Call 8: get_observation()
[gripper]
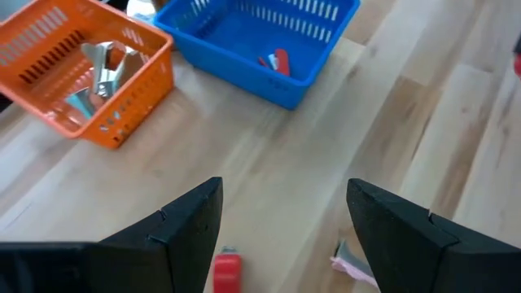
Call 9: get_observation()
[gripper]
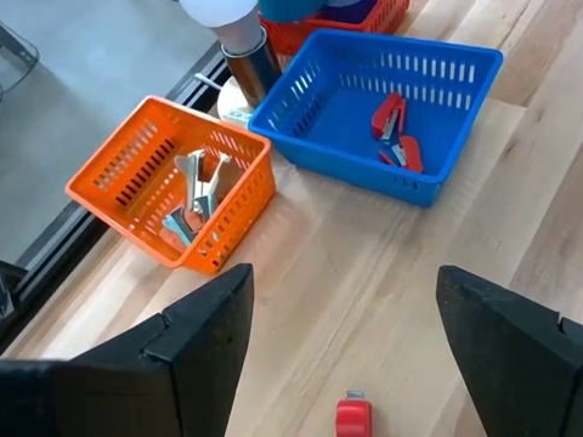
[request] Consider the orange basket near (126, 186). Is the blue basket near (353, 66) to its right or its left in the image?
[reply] right
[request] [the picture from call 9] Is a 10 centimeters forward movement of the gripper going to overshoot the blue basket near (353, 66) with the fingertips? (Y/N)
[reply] N
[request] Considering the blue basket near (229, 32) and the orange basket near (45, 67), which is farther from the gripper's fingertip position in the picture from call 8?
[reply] orange basket
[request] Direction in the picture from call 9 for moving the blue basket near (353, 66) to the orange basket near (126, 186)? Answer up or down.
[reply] down
